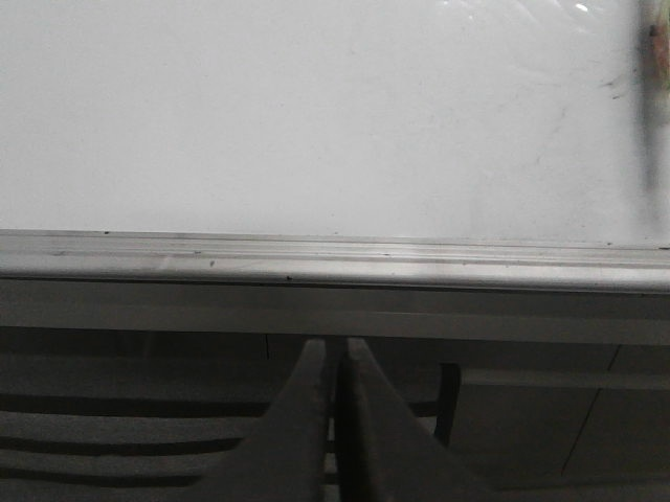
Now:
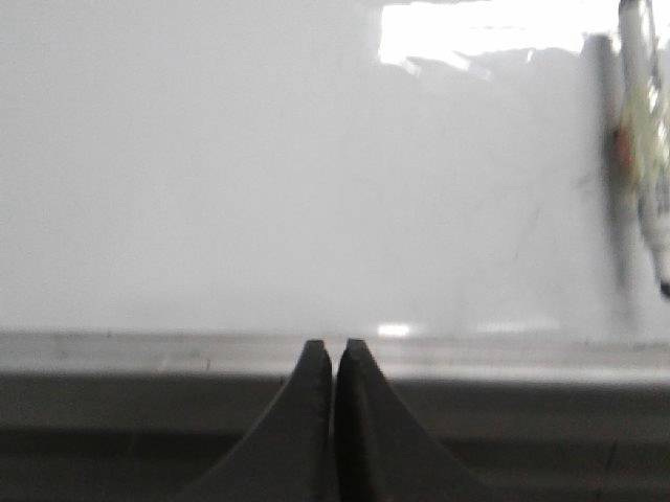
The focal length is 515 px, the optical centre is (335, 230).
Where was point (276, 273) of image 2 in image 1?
[281, 171]
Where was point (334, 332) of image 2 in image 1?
[341, 232]
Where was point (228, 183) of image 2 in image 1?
[228, 73]
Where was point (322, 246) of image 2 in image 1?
[331, 142]
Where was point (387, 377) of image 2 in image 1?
[397, 278]
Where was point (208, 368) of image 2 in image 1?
[212, 267]
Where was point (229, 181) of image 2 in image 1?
[230, 71]
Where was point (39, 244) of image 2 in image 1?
[29, 137]
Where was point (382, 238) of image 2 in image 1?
[395, 134]
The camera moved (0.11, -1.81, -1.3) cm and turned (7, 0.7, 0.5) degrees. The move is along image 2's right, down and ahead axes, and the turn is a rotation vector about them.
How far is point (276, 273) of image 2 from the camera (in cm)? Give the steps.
Same point in image 1: (281, 171)
Lens distortion: small
Corrected for the turn = (281, 171) rotated by (-7, -0.7, -0.5) degrees = (275, 235)
Disparity in y = 235 - 273 = -38 px
Pixels from centre = 235 - 230 = 5 px
Depth = (focal length * move down - pixels from centre * move ahead) / disparity = (515 * (-1.81) - 5 * (-1.3)) / (-38) = (-932.15 - (-6.5)) / (-38) = -925.65 / (-38) = 24.4 cm
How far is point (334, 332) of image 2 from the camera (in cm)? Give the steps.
Same point in image 1: (341, 232)
Lens distortion: small
Corrected for the turn = (341, 232) rotated by (-7, -0.7, -0.5) degrees = (335, 295)
Disparity in y = 295 - 332 = -37 px
Pixels from centre = 295 - 230 = 65 px
Depth = (focal length * move down - pixels from centre * move ahead) / disparity = (515 * (-1.81) - 65 * (-1.3)) / (-37) = (-932.15 - (-84.5)) / (-37) = -847.65 / (-37) = 22.9 cm
